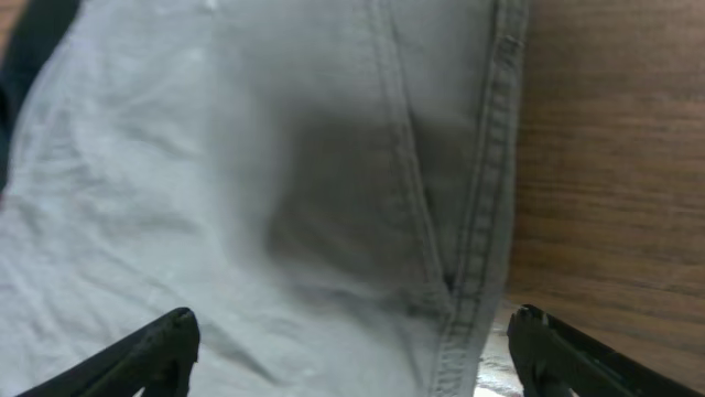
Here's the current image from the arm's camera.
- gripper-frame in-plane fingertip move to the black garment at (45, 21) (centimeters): left by 18.9 and up by 7.5
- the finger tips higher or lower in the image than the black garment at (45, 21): lower
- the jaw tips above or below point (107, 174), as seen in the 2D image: below
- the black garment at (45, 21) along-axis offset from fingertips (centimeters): 17.2
